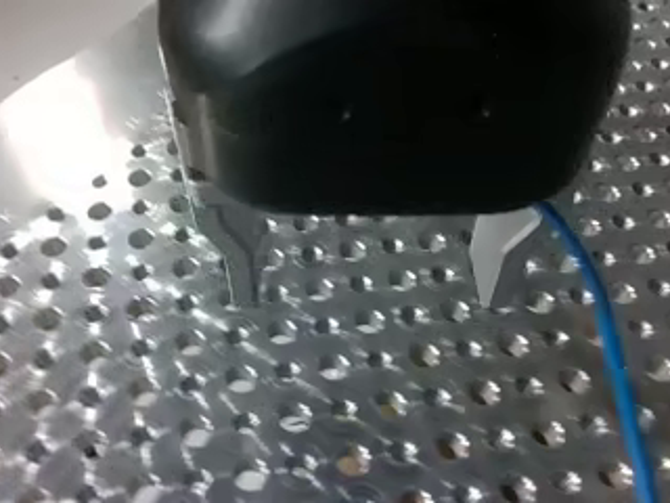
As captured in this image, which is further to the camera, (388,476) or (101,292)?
(101,292)

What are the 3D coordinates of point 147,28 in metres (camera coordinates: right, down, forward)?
(-0.084, -0.100, 0.287)

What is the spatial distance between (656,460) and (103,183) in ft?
0.657

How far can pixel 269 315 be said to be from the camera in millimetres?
202

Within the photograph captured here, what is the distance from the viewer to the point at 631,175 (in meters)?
0.246

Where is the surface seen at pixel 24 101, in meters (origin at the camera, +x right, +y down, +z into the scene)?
(-0.124, -0.060, 0.255)

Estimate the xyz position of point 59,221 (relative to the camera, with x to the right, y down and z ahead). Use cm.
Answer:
(-9.6, -1.1, 22.0)

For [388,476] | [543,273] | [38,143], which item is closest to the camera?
[388,476]

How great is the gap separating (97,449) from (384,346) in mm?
88

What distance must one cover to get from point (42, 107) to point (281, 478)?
0.580 ft

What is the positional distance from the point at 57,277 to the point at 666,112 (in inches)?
9.73

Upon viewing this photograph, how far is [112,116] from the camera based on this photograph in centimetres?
25.3

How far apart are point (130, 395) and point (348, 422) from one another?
64 millimetres

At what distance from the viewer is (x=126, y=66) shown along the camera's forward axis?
0.271m

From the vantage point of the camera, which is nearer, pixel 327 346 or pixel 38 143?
pixel 327 346

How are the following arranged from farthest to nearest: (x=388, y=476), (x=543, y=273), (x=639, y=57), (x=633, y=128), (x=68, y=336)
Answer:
(x=639, y=57), (x=633, y=128), (x=543, y=273), (x=68, y=336), (x=388, y=476)

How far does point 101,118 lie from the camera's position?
25.1 centimetres

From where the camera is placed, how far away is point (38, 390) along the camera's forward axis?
0.183 meters

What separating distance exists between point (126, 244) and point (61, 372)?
49mm

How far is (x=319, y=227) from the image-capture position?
8.82 inches

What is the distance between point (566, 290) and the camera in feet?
0.699

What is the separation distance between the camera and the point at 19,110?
0.252 m

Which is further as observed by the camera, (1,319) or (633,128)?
(633,128)
